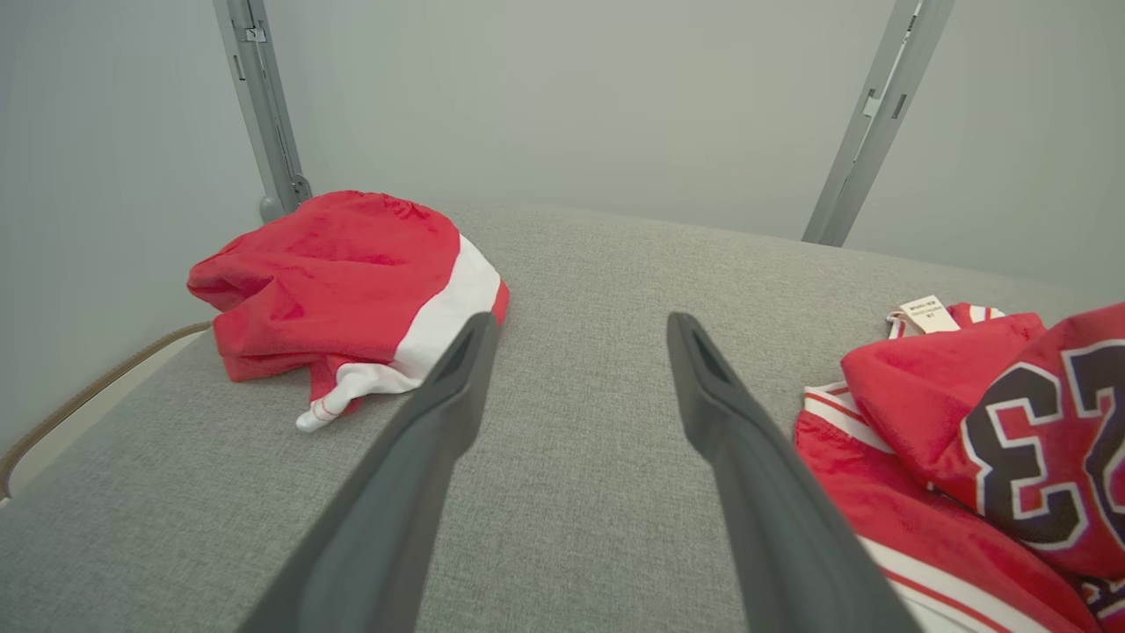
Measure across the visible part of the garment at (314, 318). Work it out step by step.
Actual size ≈ 18.0 cm
Endpoints: (225, 365), (466, 239)
Apparent size = √((466 - 225)² + (365 - 239)²) = 272 px
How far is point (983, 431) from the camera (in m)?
0.181
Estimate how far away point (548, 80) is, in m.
0.677
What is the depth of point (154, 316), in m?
0.540
